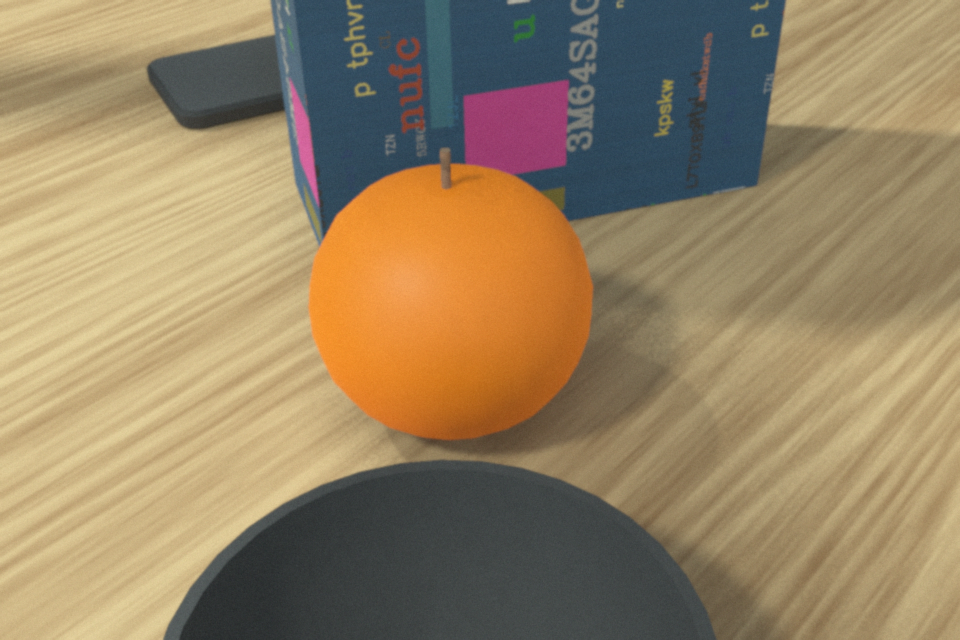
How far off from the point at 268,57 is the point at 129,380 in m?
0.221

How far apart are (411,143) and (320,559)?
6.28 inches

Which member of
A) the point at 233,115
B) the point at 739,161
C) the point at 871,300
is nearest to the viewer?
the point at 871,300

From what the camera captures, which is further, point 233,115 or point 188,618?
point 233,115

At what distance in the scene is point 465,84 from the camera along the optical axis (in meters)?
0.340

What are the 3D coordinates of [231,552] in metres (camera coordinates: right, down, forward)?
(-0.050, 0.047, 0.213)

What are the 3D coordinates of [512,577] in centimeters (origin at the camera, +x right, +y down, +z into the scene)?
(0.7, 5.7, 23.6)

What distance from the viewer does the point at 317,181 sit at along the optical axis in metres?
0.343

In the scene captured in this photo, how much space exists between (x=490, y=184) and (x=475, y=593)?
100mm

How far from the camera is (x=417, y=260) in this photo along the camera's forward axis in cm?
25.1

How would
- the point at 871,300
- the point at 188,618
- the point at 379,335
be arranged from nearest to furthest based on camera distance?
the point at 188,618, the point at 379,335, the point at 871,300

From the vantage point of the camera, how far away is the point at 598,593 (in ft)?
0.739

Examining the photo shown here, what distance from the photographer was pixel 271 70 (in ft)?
1.566

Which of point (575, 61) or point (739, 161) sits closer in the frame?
point (575, 61)

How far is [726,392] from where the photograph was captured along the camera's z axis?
0.308 metres

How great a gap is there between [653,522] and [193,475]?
0.398ft

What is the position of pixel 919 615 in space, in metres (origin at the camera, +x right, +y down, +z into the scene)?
(0.100, 0.068, 0.244)

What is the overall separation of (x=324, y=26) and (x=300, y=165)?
0.073 meters

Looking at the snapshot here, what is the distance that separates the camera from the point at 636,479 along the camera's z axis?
280 millimetres

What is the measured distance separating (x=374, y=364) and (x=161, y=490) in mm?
71

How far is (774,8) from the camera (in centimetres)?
36.0

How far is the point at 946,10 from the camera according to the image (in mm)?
543
